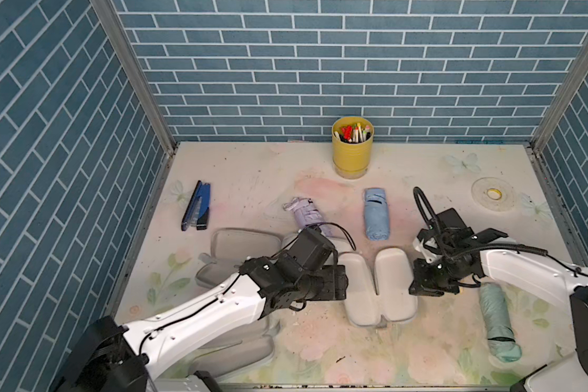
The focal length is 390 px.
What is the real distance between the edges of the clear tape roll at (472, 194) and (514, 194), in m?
0.119
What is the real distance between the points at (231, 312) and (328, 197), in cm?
61.6
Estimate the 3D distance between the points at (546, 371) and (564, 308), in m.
0.164
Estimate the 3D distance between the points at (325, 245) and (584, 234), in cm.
81.4
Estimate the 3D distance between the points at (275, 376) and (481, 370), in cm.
43.4
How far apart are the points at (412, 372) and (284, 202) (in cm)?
53.7
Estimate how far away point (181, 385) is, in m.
0.591
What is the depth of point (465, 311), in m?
0.896
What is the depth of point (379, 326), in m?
0.844
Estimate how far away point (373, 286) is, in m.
0.904
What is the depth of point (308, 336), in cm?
85.9
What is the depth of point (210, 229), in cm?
103.3
